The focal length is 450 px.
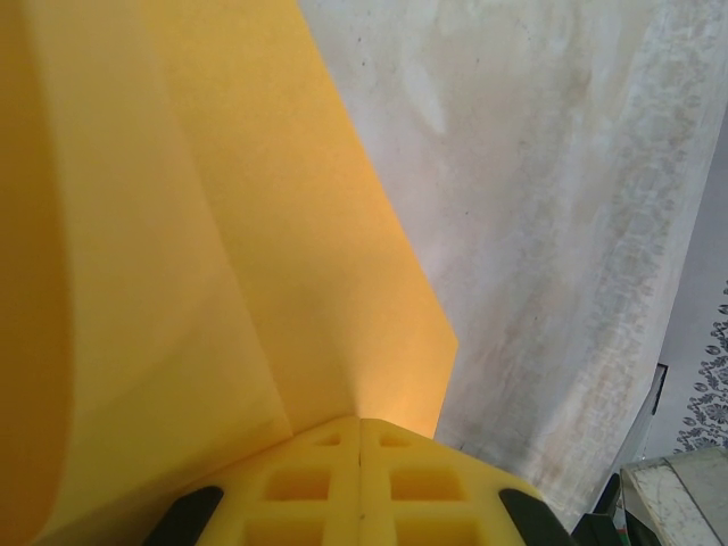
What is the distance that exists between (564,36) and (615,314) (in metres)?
0.198

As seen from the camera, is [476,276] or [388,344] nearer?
[388,344]

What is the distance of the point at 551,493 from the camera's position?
0.264m

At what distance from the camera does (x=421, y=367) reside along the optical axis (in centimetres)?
10.9

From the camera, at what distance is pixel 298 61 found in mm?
63

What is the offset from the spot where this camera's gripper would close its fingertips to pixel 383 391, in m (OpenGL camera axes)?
(0.005, 0.009, -0.005)

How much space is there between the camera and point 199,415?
6.4 centimetres

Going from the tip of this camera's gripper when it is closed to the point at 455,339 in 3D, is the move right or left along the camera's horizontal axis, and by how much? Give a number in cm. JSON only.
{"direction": "right", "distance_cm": 2.6}

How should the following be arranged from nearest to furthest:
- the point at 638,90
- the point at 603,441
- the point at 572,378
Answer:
the point at 638,90, the point at 572,378, the point at 603,441

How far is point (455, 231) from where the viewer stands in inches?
4.18

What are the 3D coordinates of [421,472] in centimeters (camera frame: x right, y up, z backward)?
(1.0, -3.1, -7.1)

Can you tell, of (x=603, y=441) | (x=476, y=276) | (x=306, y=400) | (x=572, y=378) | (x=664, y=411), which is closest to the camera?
(x=306, y=400)

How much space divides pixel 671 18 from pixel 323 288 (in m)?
0.224

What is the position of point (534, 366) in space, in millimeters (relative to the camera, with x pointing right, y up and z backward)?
(70, -36, -177)

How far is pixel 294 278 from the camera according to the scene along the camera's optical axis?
7.1 centimetres

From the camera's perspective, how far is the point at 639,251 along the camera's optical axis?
0.279 metres

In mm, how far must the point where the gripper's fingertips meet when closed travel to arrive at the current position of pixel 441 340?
34

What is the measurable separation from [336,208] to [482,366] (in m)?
0.086

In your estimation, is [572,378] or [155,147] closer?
[155,147]

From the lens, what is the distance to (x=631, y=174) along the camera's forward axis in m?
0.216

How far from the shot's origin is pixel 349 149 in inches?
2.92

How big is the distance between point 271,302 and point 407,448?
1.34 inches

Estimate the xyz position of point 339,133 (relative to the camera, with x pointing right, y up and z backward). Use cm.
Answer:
(-0.3, 2.3, -7.2)

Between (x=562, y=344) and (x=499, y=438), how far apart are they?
58 mm

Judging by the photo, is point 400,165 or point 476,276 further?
point 476,276

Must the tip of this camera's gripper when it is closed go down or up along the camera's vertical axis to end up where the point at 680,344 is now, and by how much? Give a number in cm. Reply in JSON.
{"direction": "down", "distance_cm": 5.6}
